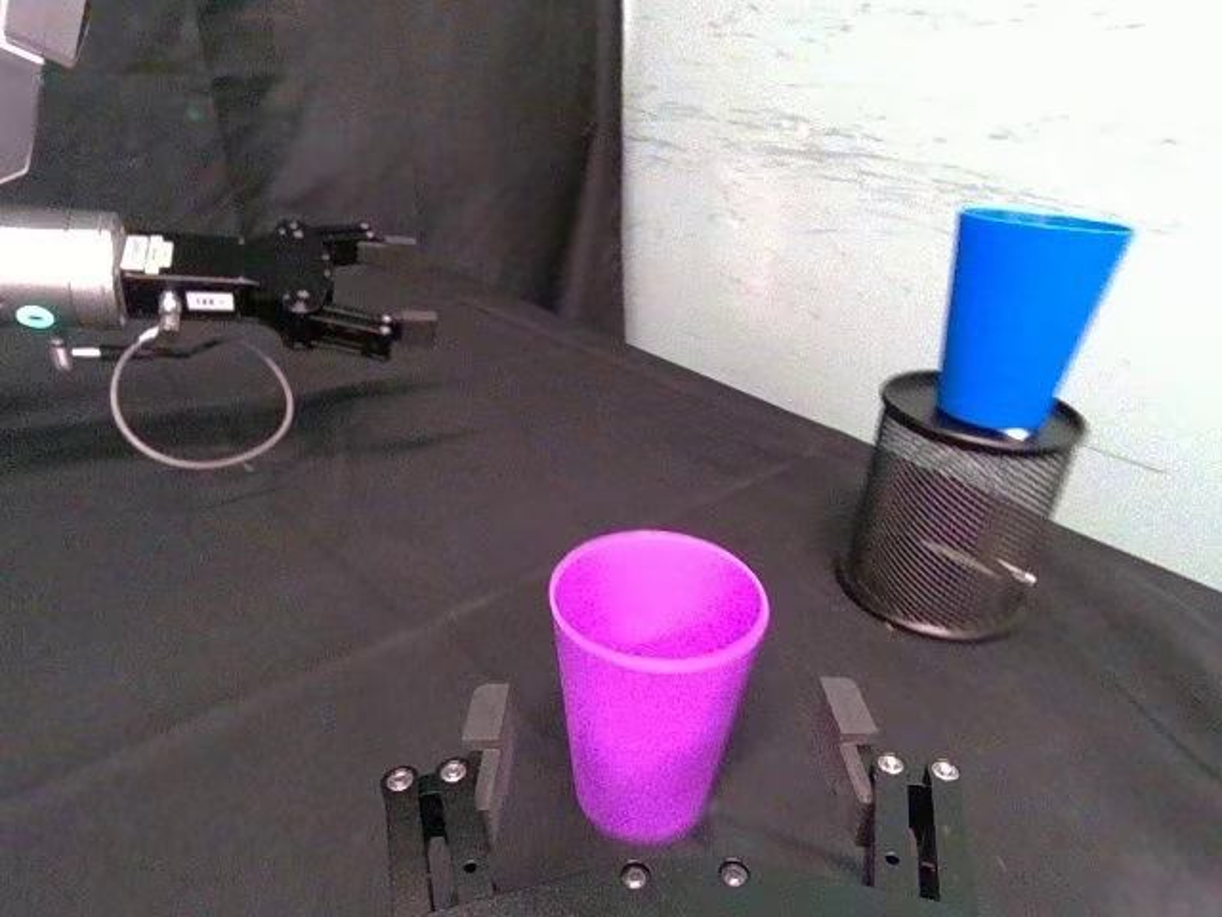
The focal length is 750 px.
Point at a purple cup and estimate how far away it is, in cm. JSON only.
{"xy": [655, 690], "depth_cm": 19.0}
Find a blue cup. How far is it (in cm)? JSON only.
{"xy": [1024, 321], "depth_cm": 28.6}
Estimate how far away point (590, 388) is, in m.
0.585
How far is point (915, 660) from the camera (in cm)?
32.1
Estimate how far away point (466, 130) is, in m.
0.869
